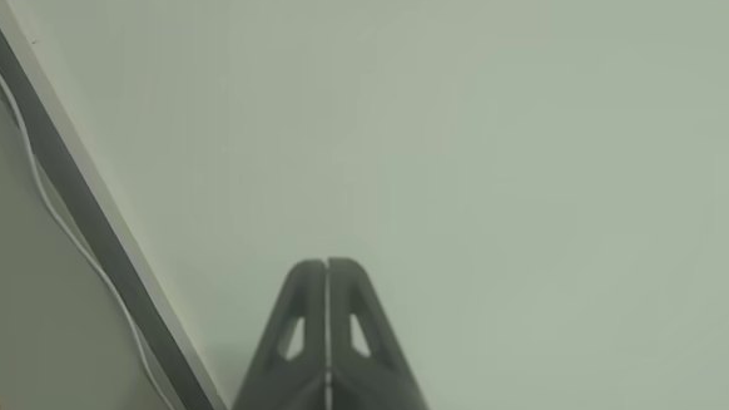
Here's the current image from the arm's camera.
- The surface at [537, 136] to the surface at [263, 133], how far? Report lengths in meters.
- 0.294 meters
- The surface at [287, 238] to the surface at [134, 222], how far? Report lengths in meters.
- 0.199 meters
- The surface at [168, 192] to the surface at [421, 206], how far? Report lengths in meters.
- 0.306 meters
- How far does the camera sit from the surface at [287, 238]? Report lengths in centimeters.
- 76.3 centimeters
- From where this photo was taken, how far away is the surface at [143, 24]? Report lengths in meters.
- 0.629 meters
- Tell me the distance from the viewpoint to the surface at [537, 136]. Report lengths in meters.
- 0.649 meters
